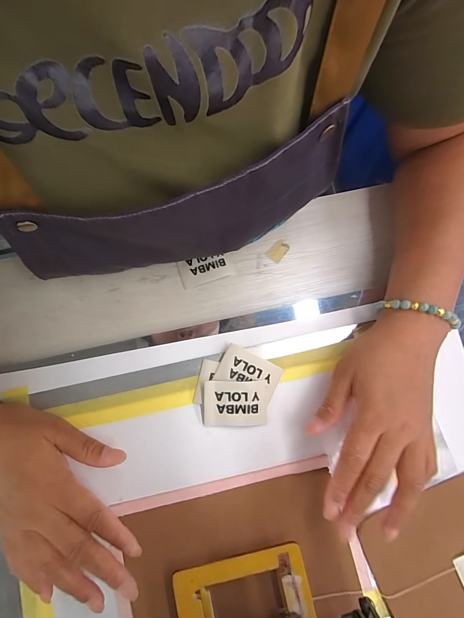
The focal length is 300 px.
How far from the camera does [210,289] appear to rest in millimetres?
320

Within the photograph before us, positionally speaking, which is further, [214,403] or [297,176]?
[214,403]

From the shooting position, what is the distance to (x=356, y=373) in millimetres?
257

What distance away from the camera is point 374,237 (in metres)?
0.35

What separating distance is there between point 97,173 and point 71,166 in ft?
0.05

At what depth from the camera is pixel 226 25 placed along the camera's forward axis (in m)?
0.16

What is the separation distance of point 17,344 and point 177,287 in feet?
0.56

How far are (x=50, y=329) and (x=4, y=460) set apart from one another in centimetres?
12.8

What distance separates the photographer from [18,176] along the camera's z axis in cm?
17.8

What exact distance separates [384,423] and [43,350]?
1.007 ft

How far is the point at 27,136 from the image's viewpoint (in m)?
0.17

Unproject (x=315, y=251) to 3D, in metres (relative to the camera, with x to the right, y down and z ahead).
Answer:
(0.089, -0.059, 0.346)

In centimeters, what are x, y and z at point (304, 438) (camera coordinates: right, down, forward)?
(6.5, 12.1, 27.4)

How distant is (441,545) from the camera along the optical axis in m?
0.27

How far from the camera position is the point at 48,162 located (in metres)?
0.18

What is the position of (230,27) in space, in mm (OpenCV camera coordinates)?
(-2, -138, 164)

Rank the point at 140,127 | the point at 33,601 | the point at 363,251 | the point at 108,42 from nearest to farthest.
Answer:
the point at 108,42 < the point at 140,127 < the point at 33,601 < the point at 363,251

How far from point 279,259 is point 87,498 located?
0.28m

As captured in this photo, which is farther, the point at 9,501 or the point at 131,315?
the point at 131,315

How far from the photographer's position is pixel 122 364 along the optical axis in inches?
10.72

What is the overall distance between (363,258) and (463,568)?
298mm

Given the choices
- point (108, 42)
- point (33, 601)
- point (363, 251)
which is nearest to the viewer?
point (108, 42)
